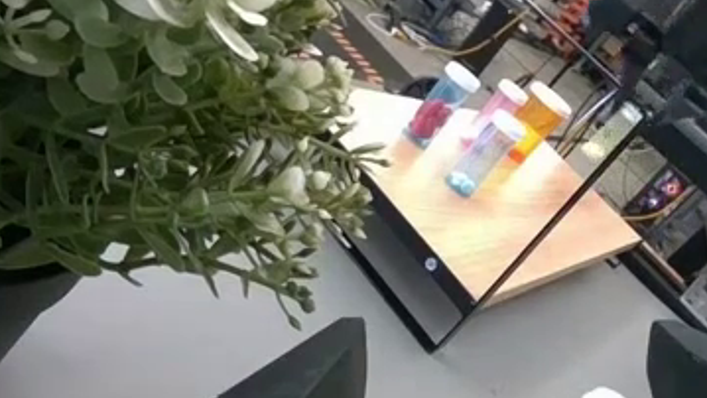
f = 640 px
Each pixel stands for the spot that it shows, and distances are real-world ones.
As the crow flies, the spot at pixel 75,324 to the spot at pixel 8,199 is 14.1cm.
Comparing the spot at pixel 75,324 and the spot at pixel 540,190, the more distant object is the spot at pixel 540,190.
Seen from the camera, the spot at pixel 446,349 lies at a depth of 36.0cm.
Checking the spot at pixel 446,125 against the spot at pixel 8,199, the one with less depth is the spot at pixel 8,199.
